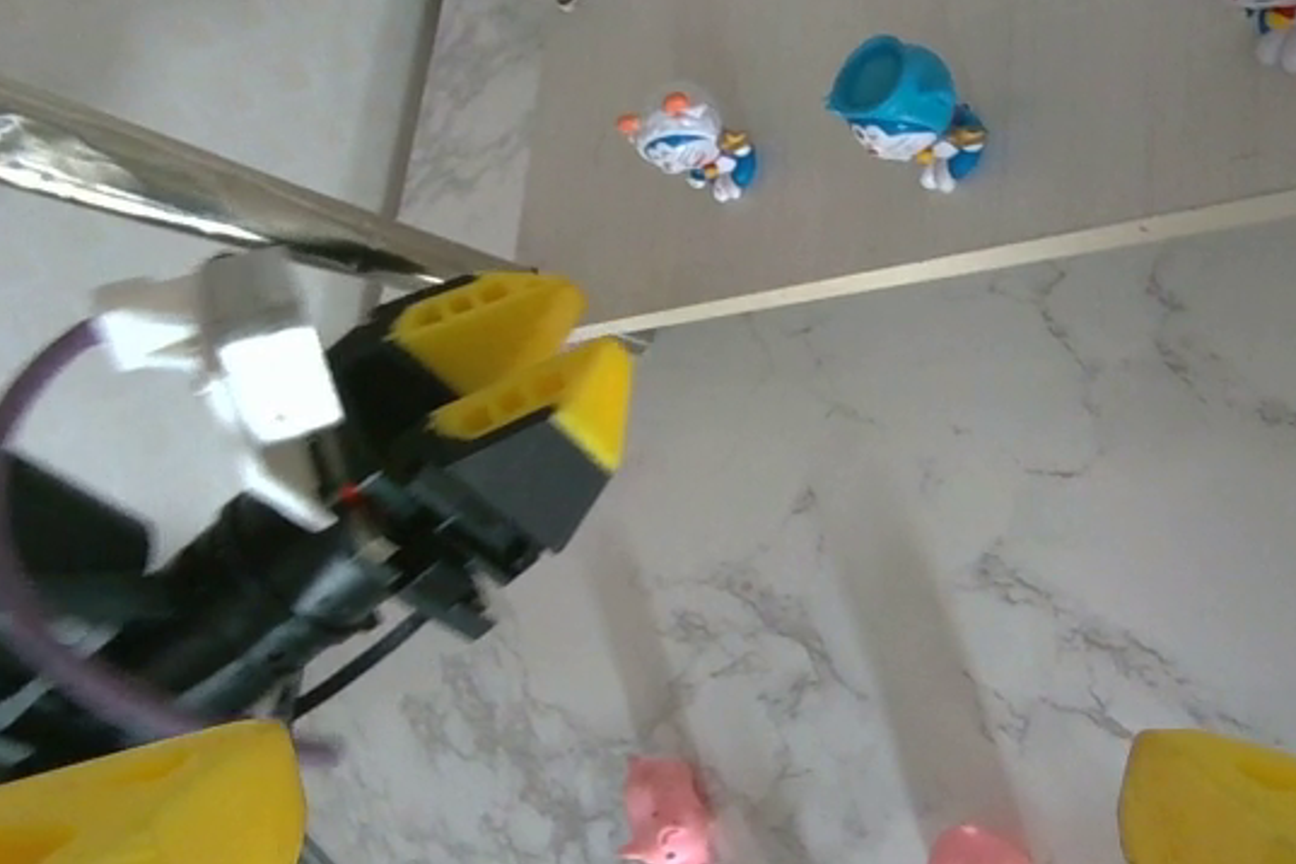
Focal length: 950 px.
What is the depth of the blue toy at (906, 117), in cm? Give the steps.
True span ≈ 2.7 cm
Opposite edges: (877, 153), (948, 68)
Span in the image = sqrt((948 - 877)^2 + (153 - 68)^2) = 111 px
Depth = focal length * true span / span in the image = 950 * 2.7 / 111 = 23.1 cm
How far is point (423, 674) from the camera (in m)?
0.573
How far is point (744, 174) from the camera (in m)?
0.333
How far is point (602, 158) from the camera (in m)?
0.411
